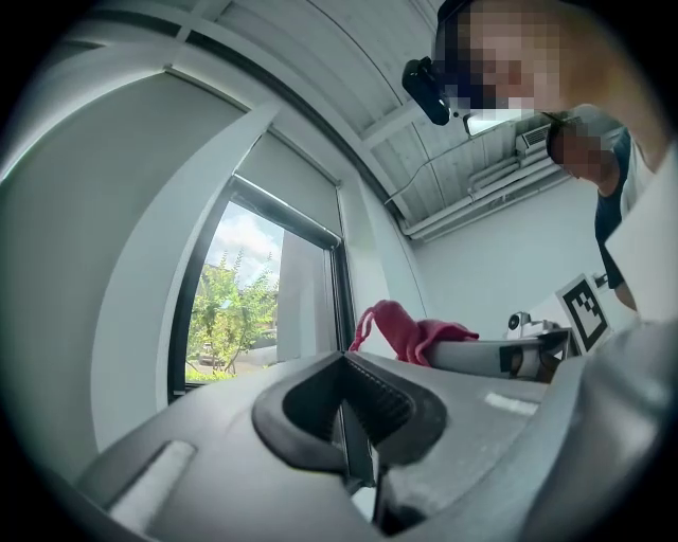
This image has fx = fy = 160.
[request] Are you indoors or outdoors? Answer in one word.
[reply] Indoors
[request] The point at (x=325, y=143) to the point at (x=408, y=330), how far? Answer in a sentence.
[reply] distance from the point at (x=325, y=143) to the point at (x=408, y=330) is roughly 141.3 cm
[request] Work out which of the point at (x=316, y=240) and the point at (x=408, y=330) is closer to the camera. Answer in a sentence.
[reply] Comparing the point at (x=316, y=240) and the point at (x=408, y=330), the smaller distance from the camera belongs to the point at (x=408, y=330).
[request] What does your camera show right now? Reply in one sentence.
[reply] A fisheye view past grey gripper jaws shows a soft red item with a loop of cord, a window with greenery outside, a black-and-white square marker, and two people with blurred faces under a white beamed ceiling.
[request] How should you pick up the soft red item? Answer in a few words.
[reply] Gently pinch a fold of fabric.
